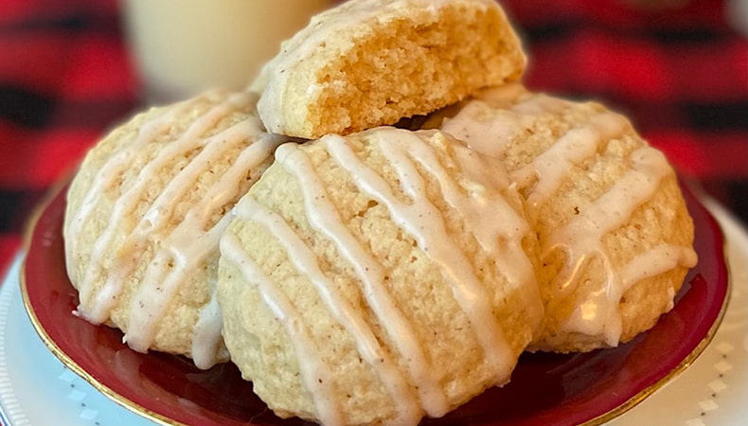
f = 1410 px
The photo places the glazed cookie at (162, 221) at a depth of twelve inches.
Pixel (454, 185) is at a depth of eleven inches.
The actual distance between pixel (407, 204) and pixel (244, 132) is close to two inches.
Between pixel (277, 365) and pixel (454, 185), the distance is two inches.
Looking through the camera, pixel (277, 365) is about eleven inches away.
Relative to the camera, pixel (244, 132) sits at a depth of twelve inches.
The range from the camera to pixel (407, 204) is eleven inches.
